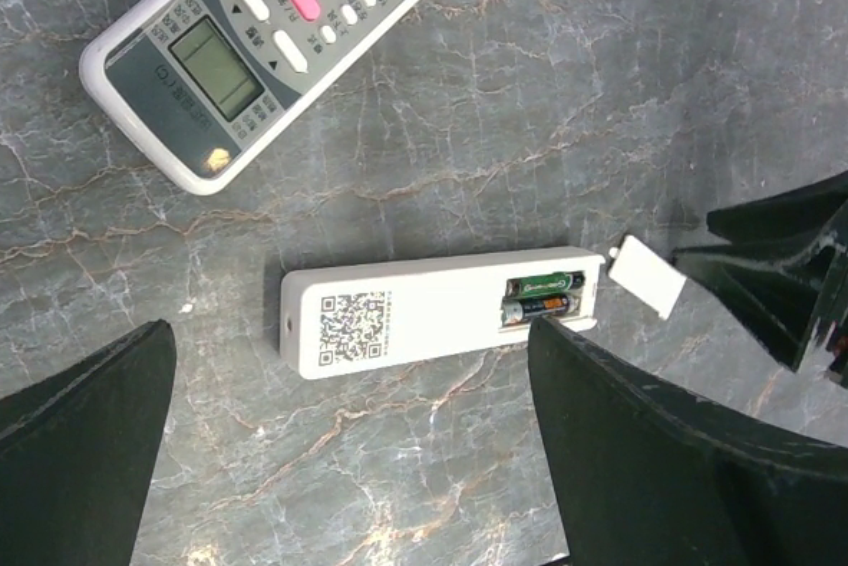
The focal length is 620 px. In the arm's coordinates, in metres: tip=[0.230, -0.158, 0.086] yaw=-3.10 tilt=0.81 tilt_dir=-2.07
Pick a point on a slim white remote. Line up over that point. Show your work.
Slim white remote: at (223, 55)
Going straight down, the gripper lands at: (242, 269)
Error right in the picture: about -0.009 m
Error up in the picture: about 0.069 m
Picture right, in the arm's axes = (cos(yaw), sin(yaw)) = (cos(-3.10), sin(-3.10)) = (-0.999, -0.042)
Picture up, in the arm's axes = (-sin(yaw), cos(yaw)) = (0.042, -0.999)
Move = error right * picture right + error up * picture up = -0.009 * (-0.999, -0.042) + 0.069 * (0.042, -0.999) = (0.012, -0.069) m
Goal = tip + move = (0.230, -0.158) + (0.012, -0.069) = (0.242, -0.227) m
Distance to move = sqrt(0.012^2 + (-0.069)^2) = 0.070 m
Lined up before the move (within 0.02 m)? 0.070 >= 0.02, so no
